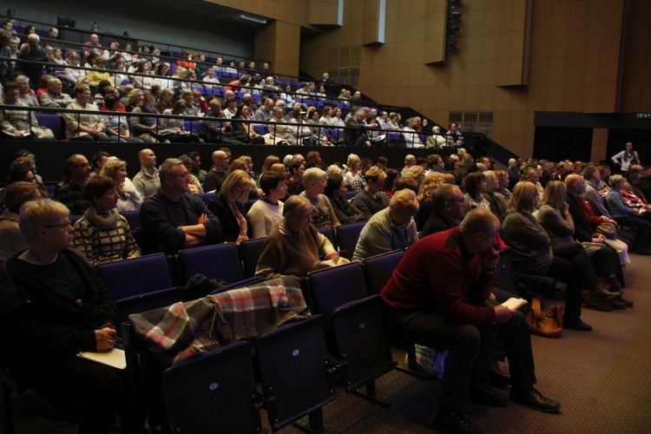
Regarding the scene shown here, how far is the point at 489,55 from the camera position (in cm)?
1474

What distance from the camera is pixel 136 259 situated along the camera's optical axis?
2.88m

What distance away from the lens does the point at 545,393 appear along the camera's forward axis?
3.06m

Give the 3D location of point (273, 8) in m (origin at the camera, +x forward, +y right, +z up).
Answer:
(16.98, -1.67, 6.75)

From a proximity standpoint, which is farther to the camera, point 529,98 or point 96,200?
point 529,98

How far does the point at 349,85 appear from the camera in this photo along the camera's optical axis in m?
17.7

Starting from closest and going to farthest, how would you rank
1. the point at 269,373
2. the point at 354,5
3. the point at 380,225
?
the point at 269,373, the point at 380,225, the point at 354,5

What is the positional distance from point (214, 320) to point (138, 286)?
0.90 m

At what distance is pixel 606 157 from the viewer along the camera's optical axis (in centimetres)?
1333

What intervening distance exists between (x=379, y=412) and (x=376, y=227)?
1.26 metres

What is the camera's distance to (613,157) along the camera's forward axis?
12148 millimetres

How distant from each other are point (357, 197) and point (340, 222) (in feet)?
1.30

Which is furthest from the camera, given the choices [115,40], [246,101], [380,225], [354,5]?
[354,5]

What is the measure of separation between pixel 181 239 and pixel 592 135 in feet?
42.1

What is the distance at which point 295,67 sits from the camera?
58.6ft

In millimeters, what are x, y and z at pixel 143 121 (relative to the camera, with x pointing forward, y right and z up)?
(6832, -2364, 1247)

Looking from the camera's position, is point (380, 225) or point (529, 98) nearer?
point (380, 225)

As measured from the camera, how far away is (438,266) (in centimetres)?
259

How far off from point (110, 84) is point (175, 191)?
4805mm

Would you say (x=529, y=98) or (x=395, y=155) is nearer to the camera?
(x=395, y=155)

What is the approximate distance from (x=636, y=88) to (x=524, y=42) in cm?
298

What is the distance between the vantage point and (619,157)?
482 inches

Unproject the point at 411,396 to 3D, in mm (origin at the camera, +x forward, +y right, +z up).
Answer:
(2955, 486, -1008)
